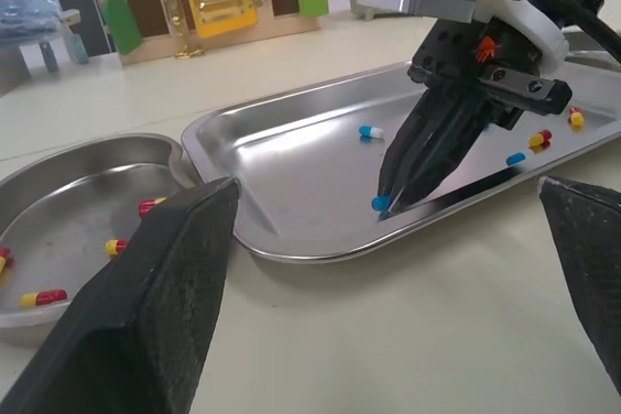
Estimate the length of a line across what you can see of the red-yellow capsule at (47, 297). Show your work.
Physical size ≈ 2.1 cm
Endpoints: (20, 302), (66, 294)
Size in pixels = √((66 − 20)² + (302 − 294)²) = 47 px
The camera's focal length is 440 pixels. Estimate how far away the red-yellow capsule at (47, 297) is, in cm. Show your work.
Depth = focal length × physical size / size in pixels = 440 × 2.1 / 47 = 19.7 cm
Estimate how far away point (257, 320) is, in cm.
17.6
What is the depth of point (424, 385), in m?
0.144
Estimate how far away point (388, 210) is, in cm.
21.2
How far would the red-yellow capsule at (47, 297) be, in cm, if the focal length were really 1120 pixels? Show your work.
Depth = focal length × physical size / size in pixels = 1120 × 2.1 / 47 = 50.0 cm
